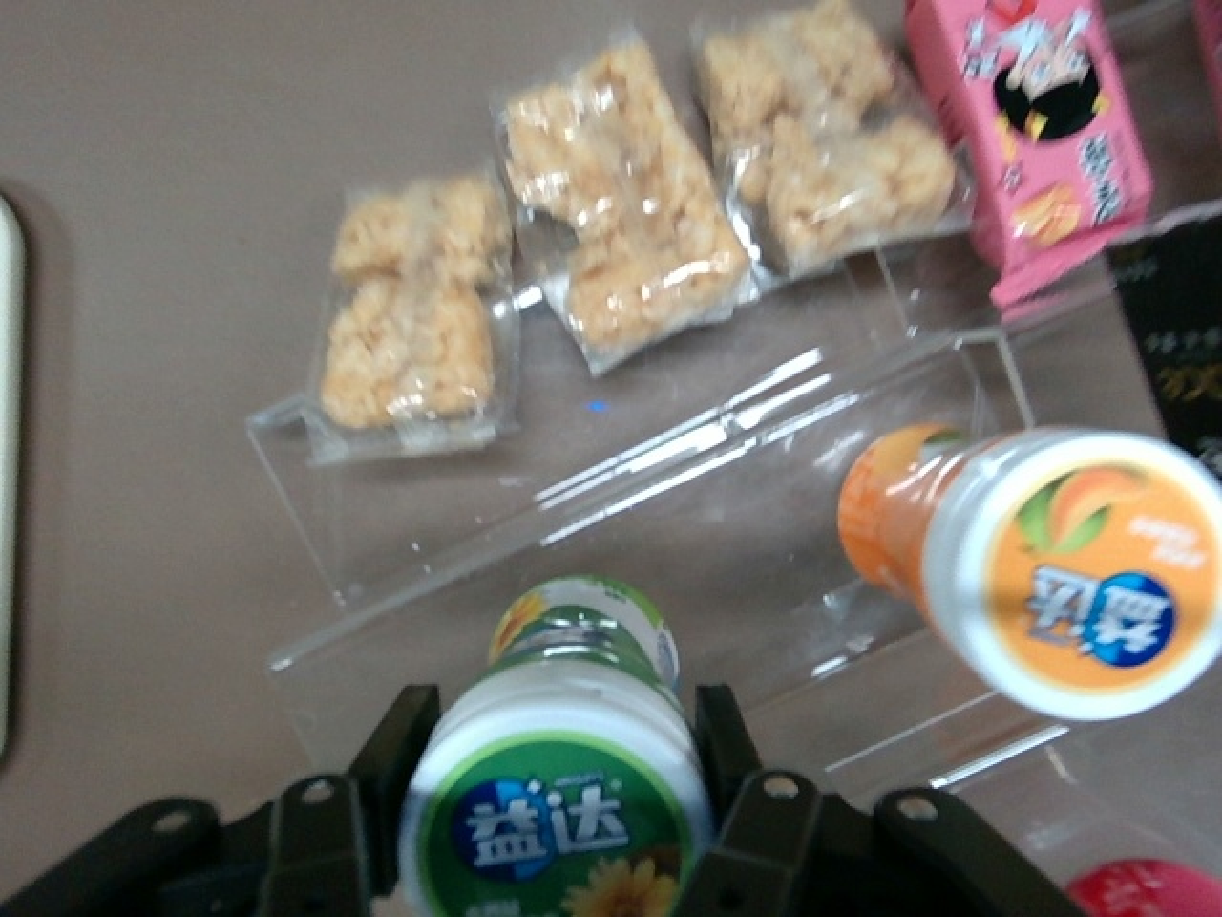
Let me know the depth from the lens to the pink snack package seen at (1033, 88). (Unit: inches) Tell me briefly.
Close to 9.0 inches.
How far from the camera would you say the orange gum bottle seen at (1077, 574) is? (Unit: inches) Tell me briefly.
It's roughly 5.3 inches from the lens.
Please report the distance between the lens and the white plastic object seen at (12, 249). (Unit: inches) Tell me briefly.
Estimated at 11.6 inches.
